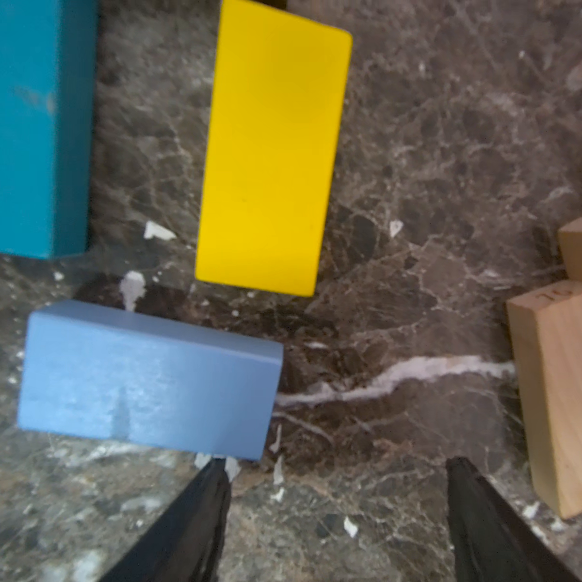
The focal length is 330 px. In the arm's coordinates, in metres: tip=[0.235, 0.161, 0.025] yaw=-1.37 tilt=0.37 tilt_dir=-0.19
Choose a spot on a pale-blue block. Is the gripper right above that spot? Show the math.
Pale-blue block: at (138, 379)
Where the gripper would land: (332, 445)
Offset right in the picture ~ -0.052 m
Offset up in the picture ~ 0.031 m
Picture right, in the arm's axes = (cos(yaw), sin(yaw)) = (cos(-1.37), sin(-1.37)) = (0.199, -0.980)
Picture up, in the arm's axes = (-sin(yaw), cos(yaw)) = (0.980, 0.199)
Move = offset right * picture right + offset up * picture up = -0.052 * (0.199, -0.980) + 0.031 * (0.980, 0.199) = (0.020, 0.057) m
Goal = tip + move = (0.235, 0.161) + (0.020, 0.057) = (0.255, 0.218) m
Distance to move = sqrt(0.020**2 + 0.057**2) = 0.060 m
Lined up (within 0.02 m)? 0.060 >= 0.02, so no
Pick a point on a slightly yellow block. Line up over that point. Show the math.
Slightly yellow block: at (283, 57)
Where the gripper would land: (332, 445)
Offset right in the picture ~ -0.014 m
Offset up in the picture ~ 0.103 m
Picture right, in the arm's axes = (cos(yaw), sin(yaw)) = (cos(-1.37), sin(-1.37)) = (0.199, -0.980)
Picture up, in the arm's axes = (-sin(yaw), cos(yaw)) = (0.980, 0.199)
Move = offset right * picture right + offset up * picture up = -0.014 * (0.199, -0.980) + 0.103 * (0.980, 0.199) = (0.098, 0.034) m
Goal = tip + move = (0.235, 0.161) + (0.098, 0.034) = (0.333, 0.195) m
Distance to move = sqrt(0.098**2 + 0.034**2) = 0.104 m
Lined up already (within 0.02 m)? 0.104 >= 0.02, so no
